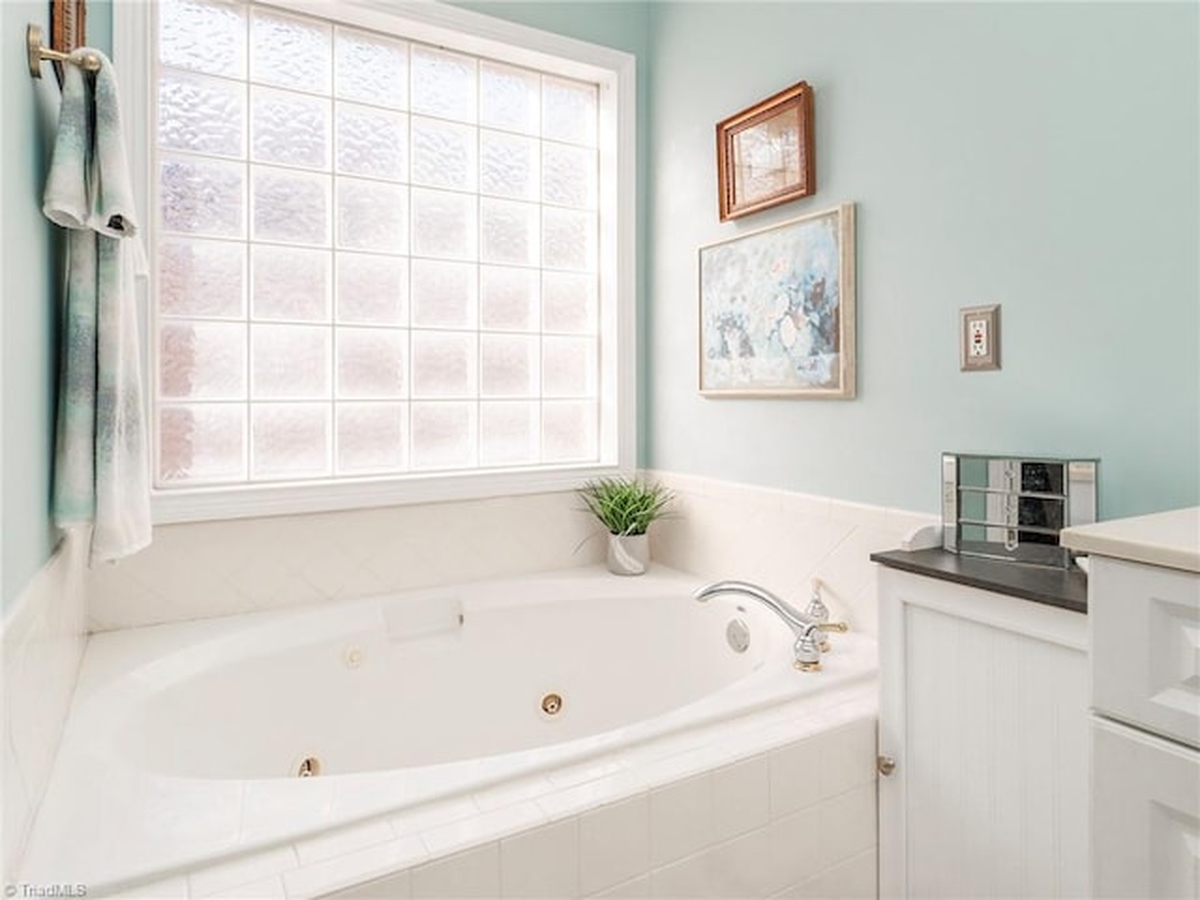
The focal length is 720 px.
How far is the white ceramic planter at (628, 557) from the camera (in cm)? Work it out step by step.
Endpoints: (606, 554), (649, 554)
Physical size: about 14.8 cm
Apparent size = 649 - 606 = 43 px
Depth = focal length * physical size / apparent size = 720 * 14.8 / 43 = 247.8 cm
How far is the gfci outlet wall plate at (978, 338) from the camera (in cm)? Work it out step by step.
Endpoints: (980, 305), (980, 371)
Physical size: about 14.4 cm
Apparent size = 371 - 305 = 66 px
Depth = focal length * physical size / apparent size = 720 * 14.4 / 66 = 157.1 cm
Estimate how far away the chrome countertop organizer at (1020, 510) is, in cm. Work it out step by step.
Endpoints: (941, 510), (1098, 510)
Physical size: about 30.7 cm
Apparent size = 1098 - 941 = 157 px
Depth = focal length * physical size / apparent size = 720 * 30.7 / 157 = 140.8 cm
